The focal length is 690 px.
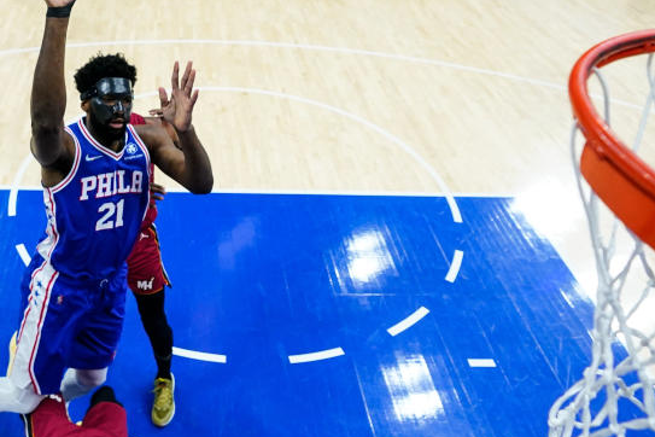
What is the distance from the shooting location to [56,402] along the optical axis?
2957 mm

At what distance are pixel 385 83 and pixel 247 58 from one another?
147cm

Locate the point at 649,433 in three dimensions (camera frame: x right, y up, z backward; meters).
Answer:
(1.74, -1.17, -4.10)

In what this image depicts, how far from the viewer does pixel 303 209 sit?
5225 millimetres

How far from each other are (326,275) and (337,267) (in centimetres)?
12

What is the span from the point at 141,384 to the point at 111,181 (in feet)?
4.91

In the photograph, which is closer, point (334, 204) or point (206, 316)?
point (206, 316)

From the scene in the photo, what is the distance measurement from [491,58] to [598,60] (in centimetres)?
523

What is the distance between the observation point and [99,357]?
2.95 meters

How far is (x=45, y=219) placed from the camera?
4.71m

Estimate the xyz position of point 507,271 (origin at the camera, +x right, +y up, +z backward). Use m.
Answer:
(1.21, -0.36, -4.96)

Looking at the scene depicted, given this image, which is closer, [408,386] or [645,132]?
[408,386]

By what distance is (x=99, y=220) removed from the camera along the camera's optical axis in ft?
9.00

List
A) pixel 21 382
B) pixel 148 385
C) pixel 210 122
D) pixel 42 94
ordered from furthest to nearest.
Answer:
pixel 210 122 > pixel 148 385 > pixel 21 382 > pixel 42 94

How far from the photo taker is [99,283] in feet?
9.36

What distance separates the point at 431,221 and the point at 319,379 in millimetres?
1769

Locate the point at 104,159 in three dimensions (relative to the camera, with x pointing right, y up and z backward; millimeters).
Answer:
(-908, 238, -2703)

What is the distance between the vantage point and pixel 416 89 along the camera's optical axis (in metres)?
7.05

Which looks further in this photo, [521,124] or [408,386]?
[521,124]

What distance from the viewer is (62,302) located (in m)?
2.79

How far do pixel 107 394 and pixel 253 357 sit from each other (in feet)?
3.68

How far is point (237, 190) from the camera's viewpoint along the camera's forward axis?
5.33m

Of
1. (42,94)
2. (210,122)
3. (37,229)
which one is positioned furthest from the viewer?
(210,122)
